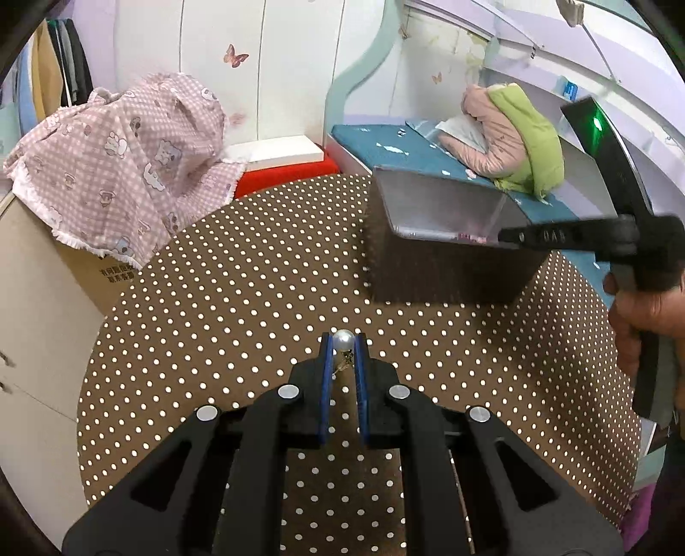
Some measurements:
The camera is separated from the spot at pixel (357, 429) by 0.133 m.
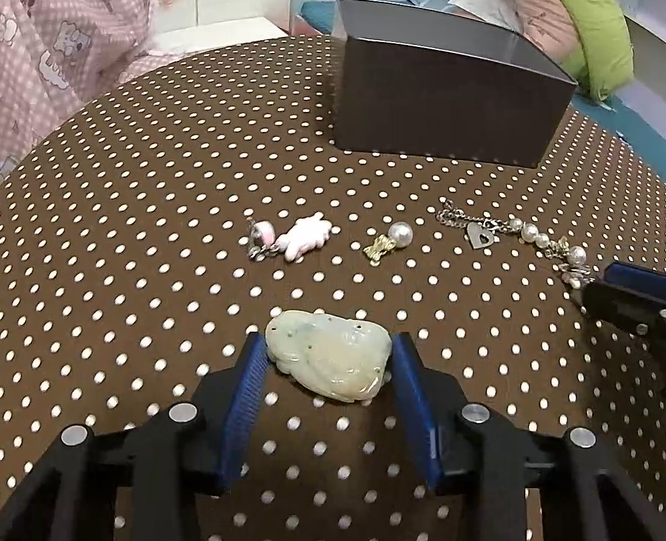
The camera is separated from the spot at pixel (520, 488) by 0.053 m.
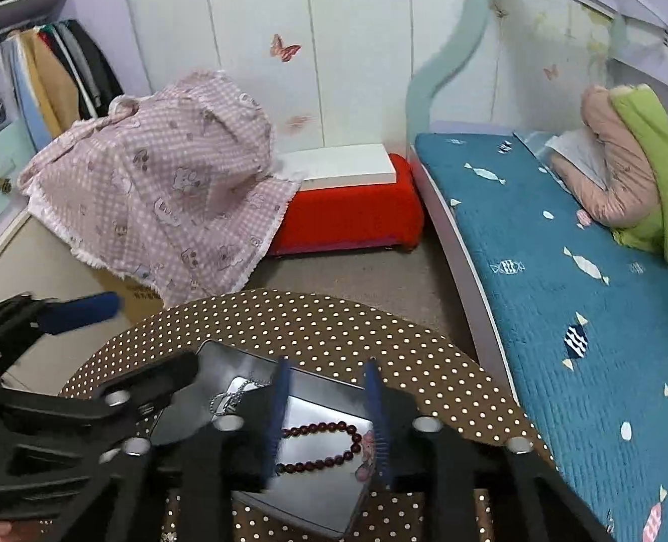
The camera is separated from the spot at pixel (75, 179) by 0.574 m.
